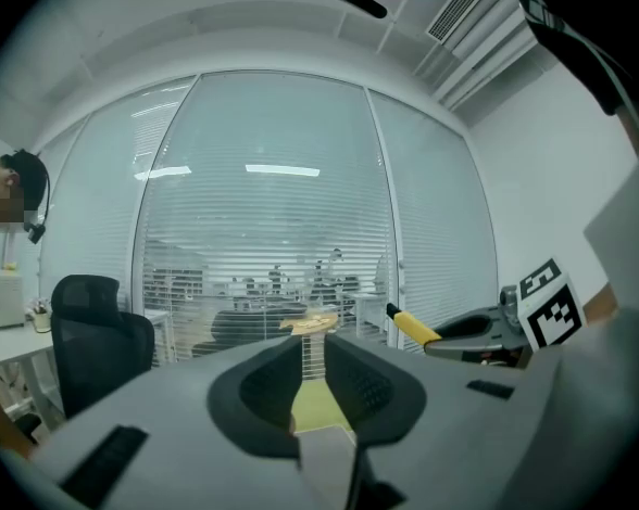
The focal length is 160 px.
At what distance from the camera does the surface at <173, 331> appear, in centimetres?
43.5cm.
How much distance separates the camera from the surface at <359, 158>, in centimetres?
68.4cm.
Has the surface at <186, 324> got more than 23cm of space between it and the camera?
Yes.
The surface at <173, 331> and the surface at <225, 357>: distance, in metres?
0.655m.
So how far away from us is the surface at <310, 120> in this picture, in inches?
25.9in.
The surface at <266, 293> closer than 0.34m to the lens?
No.
